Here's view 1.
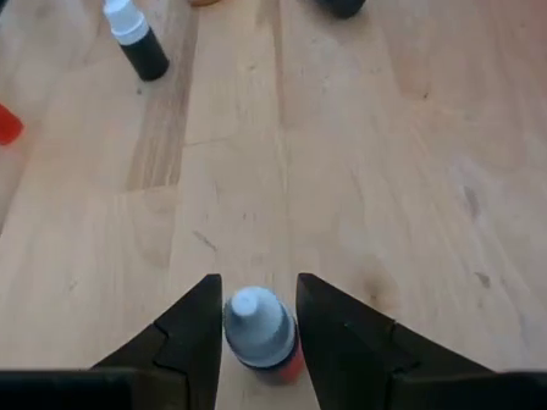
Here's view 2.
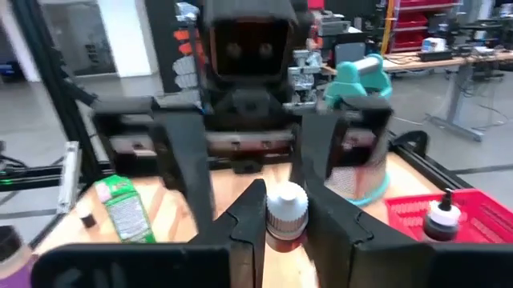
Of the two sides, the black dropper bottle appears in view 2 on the right.
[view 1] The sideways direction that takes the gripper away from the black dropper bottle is right.
